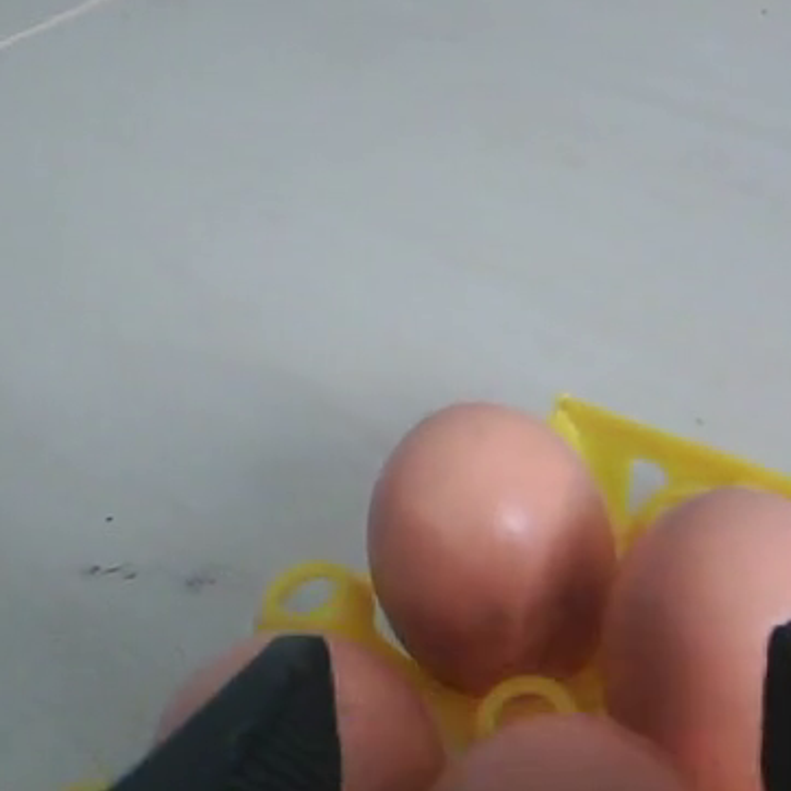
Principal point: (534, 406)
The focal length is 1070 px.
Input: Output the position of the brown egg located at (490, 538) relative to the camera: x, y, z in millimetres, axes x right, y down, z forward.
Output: (-7, 21, 168)
